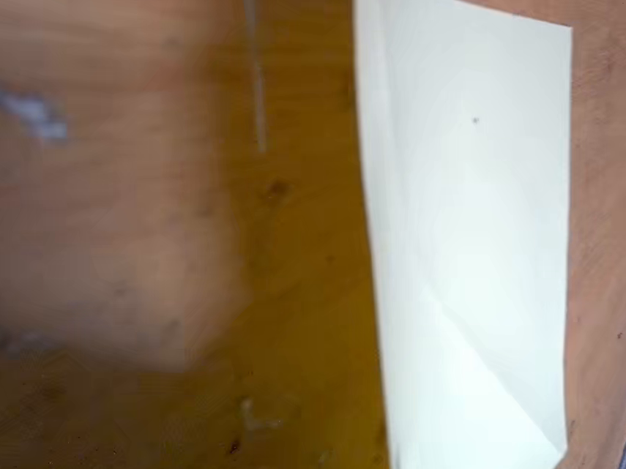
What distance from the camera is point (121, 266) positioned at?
67 millimetres

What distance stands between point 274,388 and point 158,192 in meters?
0.039

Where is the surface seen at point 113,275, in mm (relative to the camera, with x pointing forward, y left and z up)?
(66, 24, -5)

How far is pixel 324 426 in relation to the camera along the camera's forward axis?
0.100 m

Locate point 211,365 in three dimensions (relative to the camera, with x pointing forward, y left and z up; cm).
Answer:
(7.8, 1.5, -1.9)

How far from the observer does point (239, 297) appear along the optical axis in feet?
0.266

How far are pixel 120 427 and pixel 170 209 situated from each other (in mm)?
27

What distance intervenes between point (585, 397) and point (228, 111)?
0.935 ft

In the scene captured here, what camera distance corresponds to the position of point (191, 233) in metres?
0.073

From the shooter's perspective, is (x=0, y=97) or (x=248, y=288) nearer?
(x=0, y=97)

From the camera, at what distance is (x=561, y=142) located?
0.195 metres

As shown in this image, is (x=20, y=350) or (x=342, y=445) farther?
(x=342, y=445)

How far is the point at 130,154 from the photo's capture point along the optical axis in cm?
6.6

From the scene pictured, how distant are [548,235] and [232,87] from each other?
163mm

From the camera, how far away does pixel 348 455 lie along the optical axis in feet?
0.349

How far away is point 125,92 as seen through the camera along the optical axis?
0.212ft

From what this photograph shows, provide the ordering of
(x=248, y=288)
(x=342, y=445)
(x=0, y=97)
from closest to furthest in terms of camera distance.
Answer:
(x=0, y=97)
(x=248, y=288)
(x=342, y=445)
